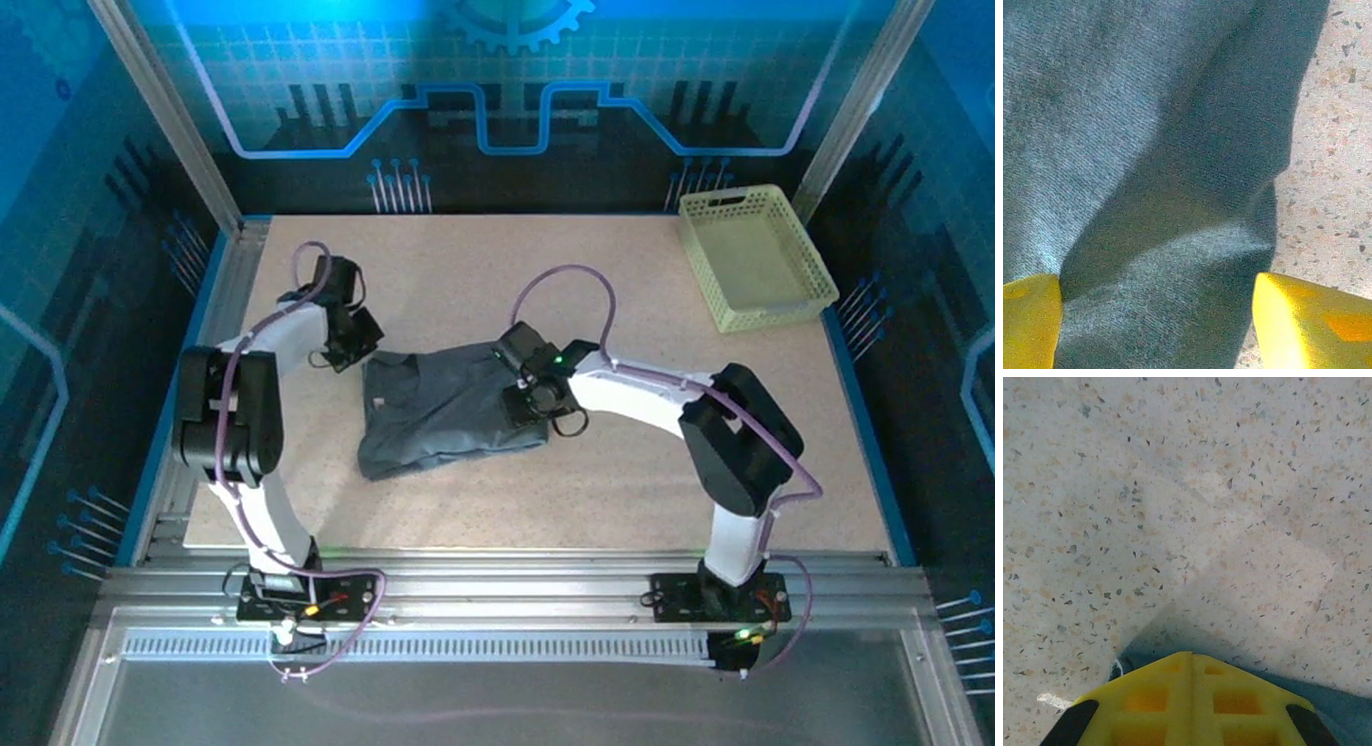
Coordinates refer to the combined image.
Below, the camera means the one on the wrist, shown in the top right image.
Distance from the fingertips to the fabric at pixel (1036, 95): 2 inches.
